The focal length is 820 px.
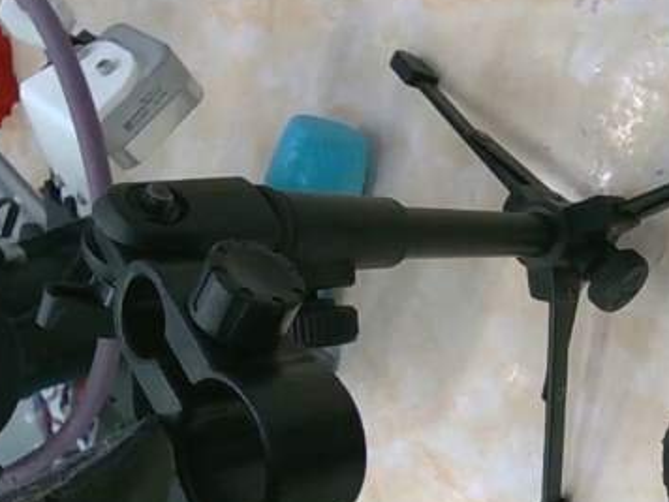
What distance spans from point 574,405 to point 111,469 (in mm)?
220

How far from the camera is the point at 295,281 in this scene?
5.54 inches

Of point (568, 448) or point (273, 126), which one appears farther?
point (273, 126)

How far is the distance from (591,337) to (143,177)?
323 mm

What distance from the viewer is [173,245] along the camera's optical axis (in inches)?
6.27

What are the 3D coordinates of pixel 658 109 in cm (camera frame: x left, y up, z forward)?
(-11.4, 4.9, 27.8)

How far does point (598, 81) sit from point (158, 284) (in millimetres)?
208

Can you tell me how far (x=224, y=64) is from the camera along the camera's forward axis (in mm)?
466

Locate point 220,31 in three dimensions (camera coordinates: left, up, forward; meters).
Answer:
(0.060, 0.119, 0.467)

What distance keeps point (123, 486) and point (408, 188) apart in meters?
0.256

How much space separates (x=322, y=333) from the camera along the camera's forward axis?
0.185 meters

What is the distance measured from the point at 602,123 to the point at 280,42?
19.2 cm

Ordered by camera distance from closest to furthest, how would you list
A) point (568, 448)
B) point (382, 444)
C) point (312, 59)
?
1. point (568, 448)
2. point (382, 444)
3. point (312, 59)

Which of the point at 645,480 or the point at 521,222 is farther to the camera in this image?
the point at 645,480

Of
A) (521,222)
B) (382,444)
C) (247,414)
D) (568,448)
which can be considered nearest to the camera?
(247,414)

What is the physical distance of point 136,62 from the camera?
29.2 cm

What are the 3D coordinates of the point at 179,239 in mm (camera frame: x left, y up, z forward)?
(29, 2, 159)

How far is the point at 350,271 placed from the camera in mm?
193

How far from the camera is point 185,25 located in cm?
49.4

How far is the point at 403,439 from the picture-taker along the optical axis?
1.209 feet

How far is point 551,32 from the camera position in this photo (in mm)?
310

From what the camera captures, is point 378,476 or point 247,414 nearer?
point 247,414

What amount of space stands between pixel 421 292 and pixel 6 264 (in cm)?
16.4
